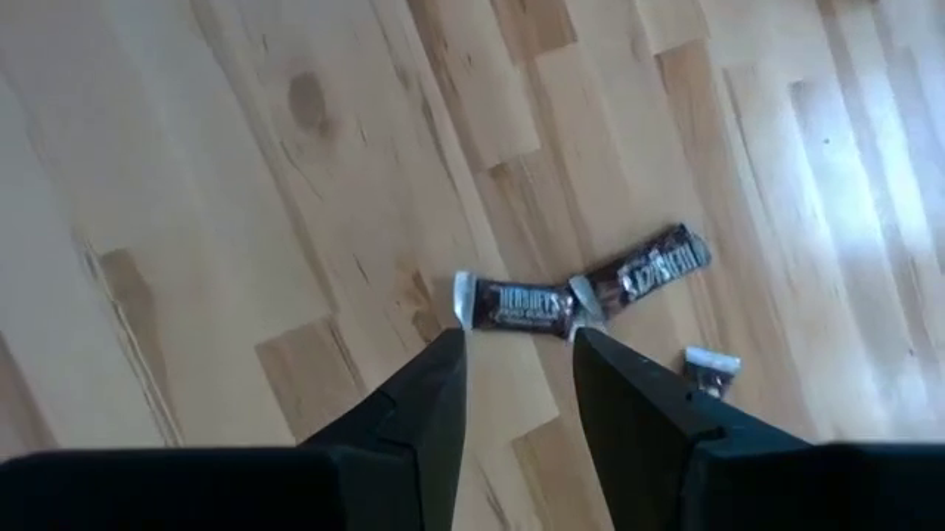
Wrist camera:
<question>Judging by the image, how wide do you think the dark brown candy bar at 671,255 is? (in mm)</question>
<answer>Close to 26 mm.</answer>
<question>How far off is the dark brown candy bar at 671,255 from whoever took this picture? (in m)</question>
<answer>Roughly 0.279 m from the viewpoint.</answer>
